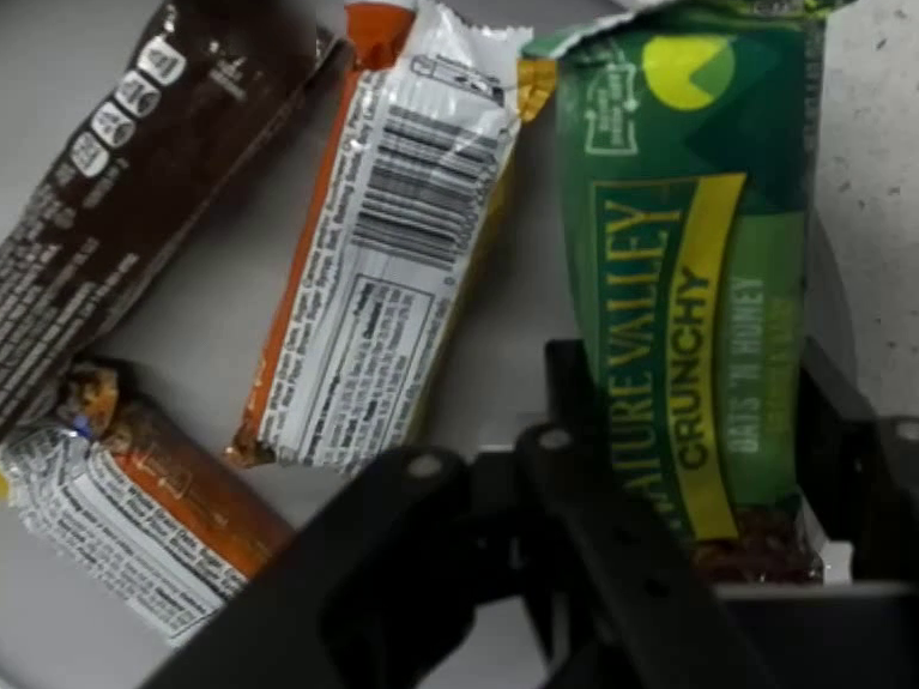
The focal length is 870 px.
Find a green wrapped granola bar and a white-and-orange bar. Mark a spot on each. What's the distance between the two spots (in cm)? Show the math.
Green wrapped granola bar: pixel (690, 191), depth ~ 13.3 cm
White-and-orange bar: pixel (409, 239), depth ~ 19.0 cm
Offset in the image plane ~ 5.0 cm
Depth offset = 19.0 - 13.3 = 5.7 cm
Total distance = sqrt(offset in the image plane**2 + depth offset**2) = sqrt(5.0**2 + 5.7**2) = 7.6 cm
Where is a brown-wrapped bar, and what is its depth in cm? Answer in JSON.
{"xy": [133, 191], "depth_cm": 18.3}
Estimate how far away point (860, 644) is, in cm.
8.7
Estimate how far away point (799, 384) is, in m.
0.16
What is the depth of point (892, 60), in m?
0.20
